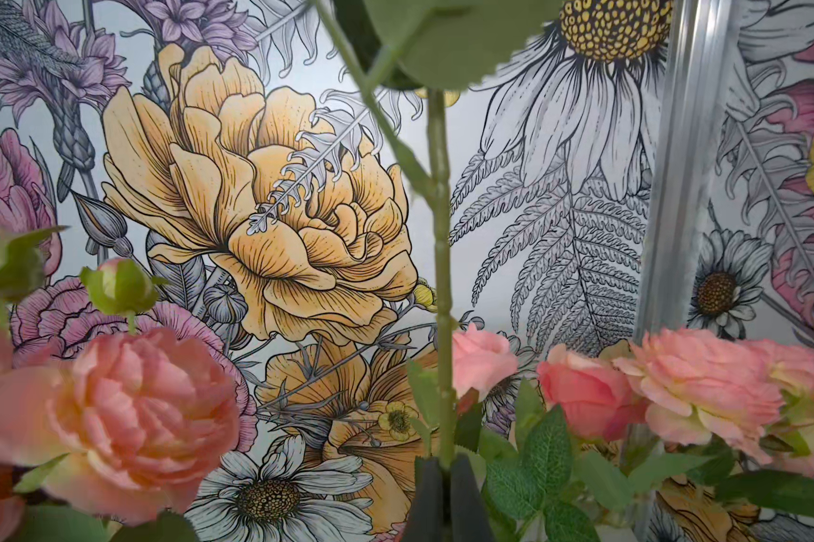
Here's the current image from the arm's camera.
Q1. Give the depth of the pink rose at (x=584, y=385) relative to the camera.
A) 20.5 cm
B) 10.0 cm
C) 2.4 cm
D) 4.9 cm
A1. A) 20.5 cm

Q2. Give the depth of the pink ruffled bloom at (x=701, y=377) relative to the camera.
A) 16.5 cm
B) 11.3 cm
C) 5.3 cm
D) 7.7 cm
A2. A) 16.5 cm

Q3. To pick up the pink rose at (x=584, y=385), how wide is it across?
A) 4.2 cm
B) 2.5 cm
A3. A) 4.2 cm

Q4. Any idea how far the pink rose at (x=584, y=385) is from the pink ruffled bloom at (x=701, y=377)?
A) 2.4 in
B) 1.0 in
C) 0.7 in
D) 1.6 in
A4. A) 2.4 in

